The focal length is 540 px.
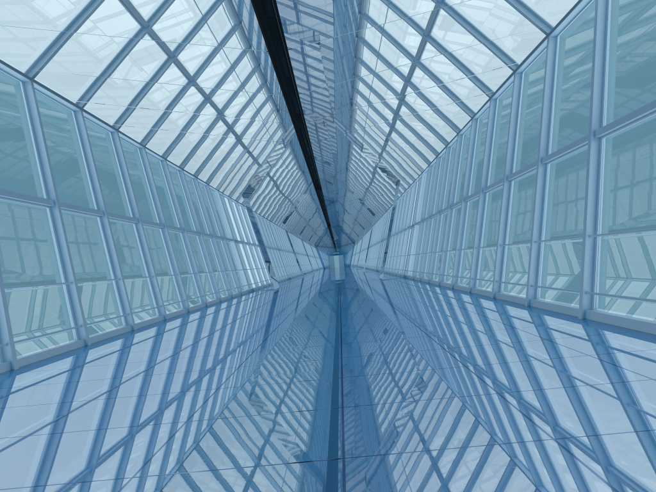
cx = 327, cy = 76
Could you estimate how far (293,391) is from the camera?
4084mm

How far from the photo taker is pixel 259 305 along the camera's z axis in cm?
1425

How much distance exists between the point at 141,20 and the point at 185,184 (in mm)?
13596

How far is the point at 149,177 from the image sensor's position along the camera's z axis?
599 inches

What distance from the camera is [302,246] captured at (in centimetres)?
6109

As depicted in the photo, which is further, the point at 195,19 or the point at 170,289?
the point at 170,289

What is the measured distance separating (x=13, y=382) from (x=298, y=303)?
8.61 metres

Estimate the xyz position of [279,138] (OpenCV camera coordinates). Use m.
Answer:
(-1.09, 1.38, 12.26)

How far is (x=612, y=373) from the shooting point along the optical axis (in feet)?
12.3

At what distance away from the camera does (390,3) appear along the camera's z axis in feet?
21.7

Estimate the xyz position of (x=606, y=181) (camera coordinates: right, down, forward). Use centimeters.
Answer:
(1598, 601, 3113)

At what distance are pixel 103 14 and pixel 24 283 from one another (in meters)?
31.3

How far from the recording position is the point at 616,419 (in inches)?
110

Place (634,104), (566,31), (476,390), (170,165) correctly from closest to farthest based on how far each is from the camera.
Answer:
(476,390)
(170,165)
(634,104)
(566,31)

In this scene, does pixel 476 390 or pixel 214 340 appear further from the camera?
pixel 214 340

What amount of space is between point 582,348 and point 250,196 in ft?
73.7

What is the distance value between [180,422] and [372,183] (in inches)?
800

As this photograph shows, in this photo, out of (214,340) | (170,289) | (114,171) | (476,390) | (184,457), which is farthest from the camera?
(114,171)

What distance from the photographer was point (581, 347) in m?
4.78

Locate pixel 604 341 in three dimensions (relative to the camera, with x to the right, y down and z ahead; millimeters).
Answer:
(2538, 2426, 4981)

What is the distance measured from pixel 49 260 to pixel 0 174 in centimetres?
884

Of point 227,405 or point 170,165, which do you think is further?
point 170,165

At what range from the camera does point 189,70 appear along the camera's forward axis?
824 centimetres
